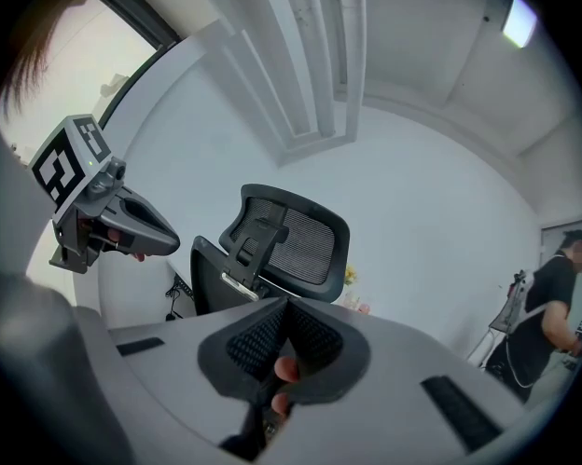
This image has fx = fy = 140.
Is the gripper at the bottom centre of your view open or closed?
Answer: It looks closed, or nearly so
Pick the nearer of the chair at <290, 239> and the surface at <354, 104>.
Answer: the chair at <290, 239>
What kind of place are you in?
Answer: It looks like an indoor room with plain white walls, such as an office or lab.
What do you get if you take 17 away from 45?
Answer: Taking 17 away from 45 leaves 28.
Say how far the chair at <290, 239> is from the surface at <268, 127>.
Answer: 0.858 meters
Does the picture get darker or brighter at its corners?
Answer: Darker, especially the bottom corners
